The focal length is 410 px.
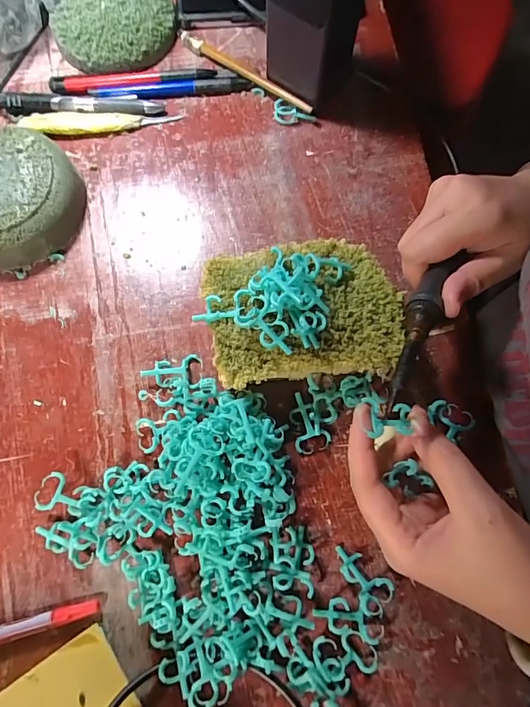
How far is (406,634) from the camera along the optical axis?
0.262 metres

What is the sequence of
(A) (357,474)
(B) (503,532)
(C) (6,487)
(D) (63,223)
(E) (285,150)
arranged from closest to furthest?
(B) (503,532), (A) (357,474), (C) (6,487), (D) (63,223), (E) (285,150)

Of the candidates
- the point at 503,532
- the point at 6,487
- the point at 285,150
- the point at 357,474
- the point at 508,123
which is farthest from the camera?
the point at 508,123

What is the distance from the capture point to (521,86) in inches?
50.98

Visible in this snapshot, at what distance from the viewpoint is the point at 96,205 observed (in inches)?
13.23

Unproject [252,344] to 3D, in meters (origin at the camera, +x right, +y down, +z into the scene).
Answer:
(-0.008, -0.006, 0.268)

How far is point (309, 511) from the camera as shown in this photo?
0.917 feet

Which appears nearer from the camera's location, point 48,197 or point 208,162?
point 48,197

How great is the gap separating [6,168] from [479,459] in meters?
0.398

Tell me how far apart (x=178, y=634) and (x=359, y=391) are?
0.636 feet

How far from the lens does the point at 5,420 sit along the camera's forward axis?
29.5cm

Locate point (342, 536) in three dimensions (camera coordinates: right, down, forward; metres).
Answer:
(0.052, 0.122, 0.276)

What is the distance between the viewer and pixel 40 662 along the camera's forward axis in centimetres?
25.8

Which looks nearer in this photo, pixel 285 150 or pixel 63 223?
pixel 63 223

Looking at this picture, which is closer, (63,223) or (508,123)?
(63,223)

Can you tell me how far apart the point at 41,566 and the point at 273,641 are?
0.516ft

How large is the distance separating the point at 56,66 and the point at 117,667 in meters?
0.476

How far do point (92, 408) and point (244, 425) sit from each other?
4.62 inches

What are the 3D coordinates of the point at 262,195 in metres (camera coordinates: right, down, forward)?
(-0.002, -0.129, 0.337)

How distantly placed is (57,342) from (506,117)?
1.547 m

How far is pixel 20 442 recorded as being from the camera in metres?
0.291

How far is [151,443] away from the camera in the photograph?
0.946 ft

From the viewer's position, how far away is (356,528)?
27.7 cm
